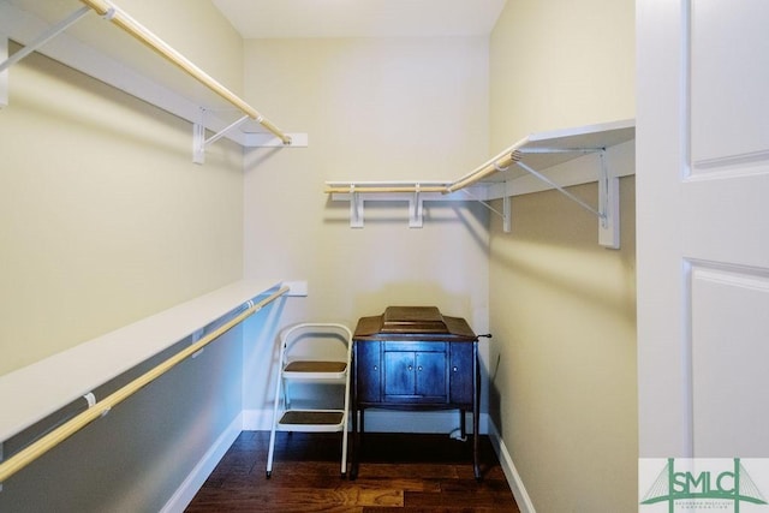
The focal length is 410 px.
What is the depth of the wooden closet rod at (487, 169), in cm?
125.3
